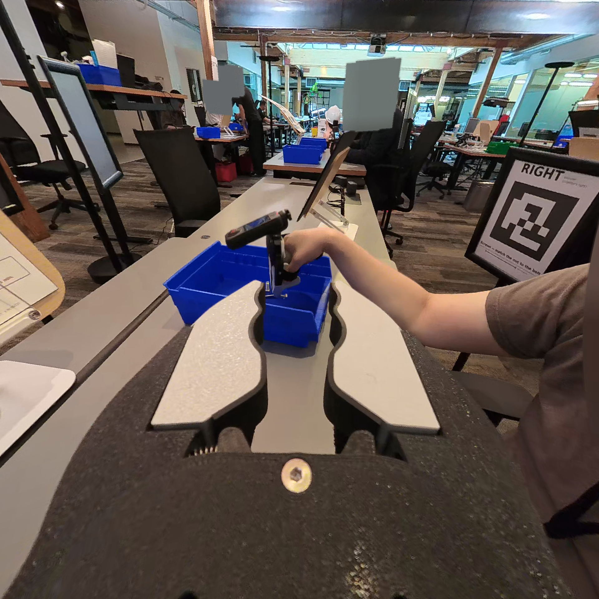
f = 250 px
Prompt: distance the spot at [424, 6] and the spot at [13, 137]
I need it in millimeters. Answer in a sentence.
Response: A straight line from the spot at [424, 6] to the spot at [13, 137] would be 6028 millimeters long.

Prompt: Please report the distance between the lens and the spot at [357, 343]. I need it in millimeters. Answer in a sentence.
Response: Along the camera's viewing axis, the spot at [357, 343] is 88 millimeters out.

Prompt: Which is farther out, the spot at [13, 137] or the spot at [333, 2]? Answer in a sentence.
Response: Measured from the camera, the farther of the spot at [13, 137] and the spot at [333, 2] is the spot at [333, 2].

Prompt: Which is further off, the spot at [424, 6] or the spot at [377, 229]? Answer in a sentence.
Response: In terms of distance to the camera, between the spot at [424, 6] and the spot at [377, 229] the larger belongs to the spot at [424, 6].

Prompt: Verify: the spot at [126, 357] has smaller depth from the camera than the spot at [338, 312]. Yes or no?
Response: no

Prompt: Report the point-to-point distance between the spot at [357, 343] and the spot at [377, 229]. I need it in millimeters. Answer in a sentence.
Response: The actual distance between the spot at [357, 343] and the spot at [377, 229] is close to 1133 millimeters.

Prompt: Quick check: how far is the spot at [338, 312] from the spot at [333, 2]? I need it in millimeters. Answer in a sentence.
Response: The real-world distance between the spot at [338, 312] and the spot at [333, 2] is approximately 6652 millimeters.

